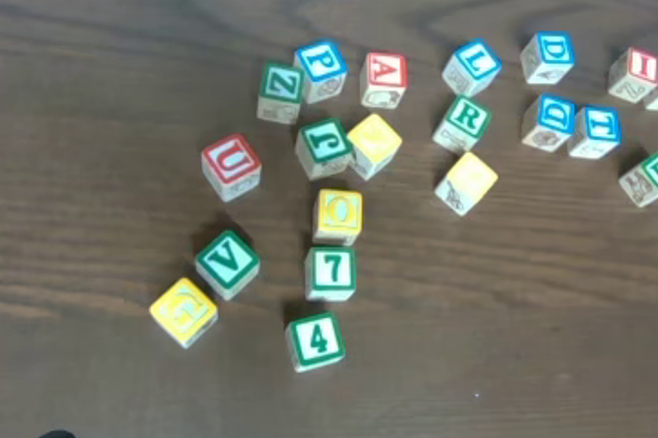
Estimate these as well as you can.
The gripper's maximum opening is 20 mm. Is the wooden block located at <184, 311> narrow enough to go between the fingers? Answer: no
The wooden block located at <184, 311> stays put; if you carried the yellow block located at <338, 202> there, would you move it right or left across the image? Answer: left
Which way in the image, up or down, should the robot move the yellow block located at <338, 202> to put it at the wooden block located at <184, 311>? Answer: down
